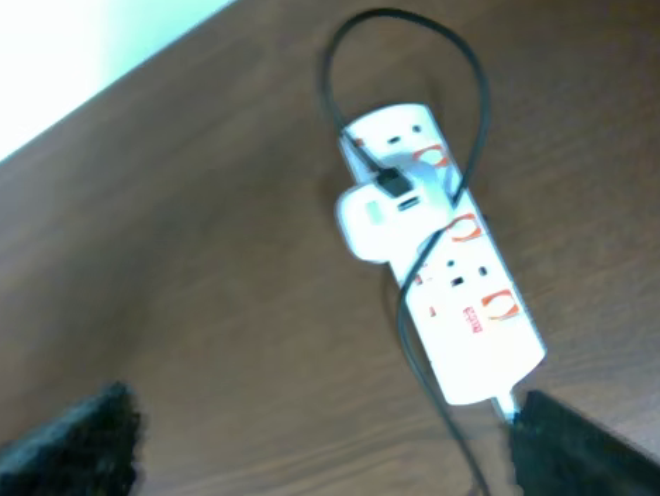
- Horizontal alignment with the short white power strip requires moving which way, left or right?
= right
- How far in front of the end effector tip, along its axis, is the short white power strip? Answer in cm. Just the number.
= 16.1
